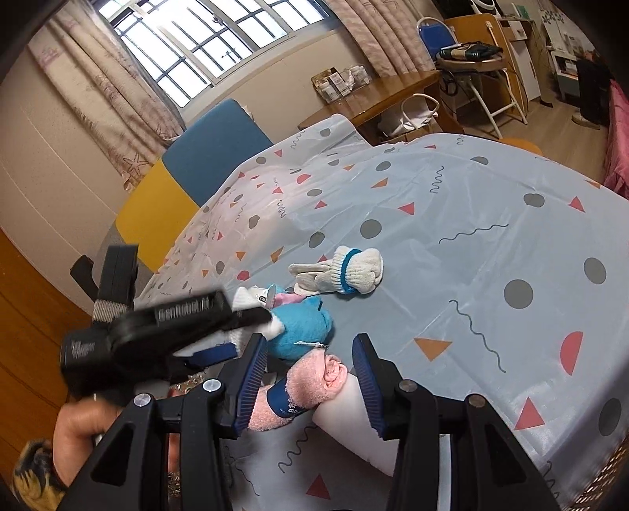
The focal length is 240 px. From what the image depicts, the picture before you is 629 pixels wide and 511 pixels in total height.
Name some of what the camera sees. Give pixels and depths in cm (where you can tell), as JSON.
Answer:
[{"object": "blue cuff", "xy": [346, 271], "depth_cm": 25.5}, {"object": "blue plush", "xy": [299, 326], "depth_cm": 22.1}, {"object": "white roll", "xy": [354, 429], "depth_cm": 16.4}, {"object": "blue band", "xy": [282, 400]}]

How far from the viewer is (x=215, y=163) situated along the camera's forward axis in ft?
2.64

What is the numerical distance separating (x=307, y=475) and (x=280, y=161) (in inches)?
28.39

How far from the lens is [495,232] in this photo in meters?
0.20

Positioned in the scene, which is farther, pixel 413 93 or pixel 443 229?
pixel 413 93

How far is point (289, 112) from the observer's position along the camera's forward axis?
3.352 ft

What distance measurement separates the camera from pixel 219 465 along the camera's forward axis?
43 mm

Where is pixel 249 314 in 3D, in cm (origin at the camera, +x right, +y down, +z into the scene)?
(-5.0, 3.3, 19.5)

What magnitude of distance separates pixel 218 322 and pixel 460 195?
1.028 feet

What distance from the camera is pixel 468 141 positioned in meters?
0.31

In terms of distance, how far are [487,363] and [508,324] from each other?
0.129 ft

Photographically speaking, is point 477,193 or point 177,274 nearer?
point 477,193

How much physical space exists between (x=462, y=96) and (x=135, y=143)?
1.83 m

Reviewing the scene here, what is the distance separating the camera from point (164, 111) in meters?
0.74

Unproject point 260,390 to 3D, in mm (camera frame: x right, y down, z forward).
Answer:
(-50, 121, 228)

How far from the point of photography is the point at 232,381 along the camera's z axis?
79mm

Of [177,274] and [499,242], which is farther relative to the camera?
[177,274]

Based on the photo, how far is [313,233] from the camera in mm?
392
